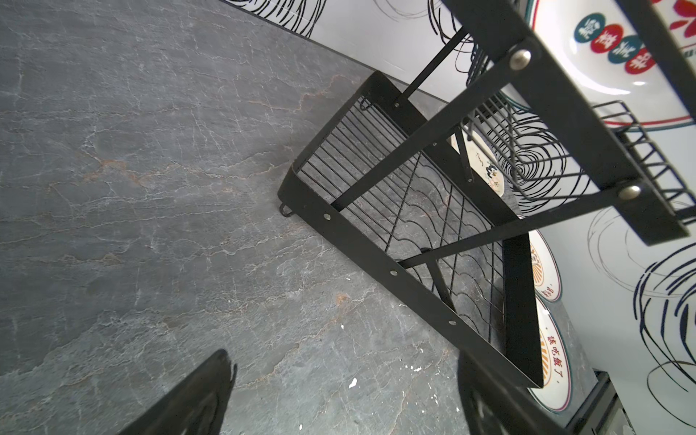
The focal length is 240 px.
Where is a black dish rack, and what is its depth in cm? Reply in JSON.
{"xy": [433, 257], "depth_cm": 23.6}
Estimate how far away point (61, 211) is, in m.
0.193
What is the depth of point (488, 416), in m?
0.076
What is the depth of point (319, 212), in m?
0.256
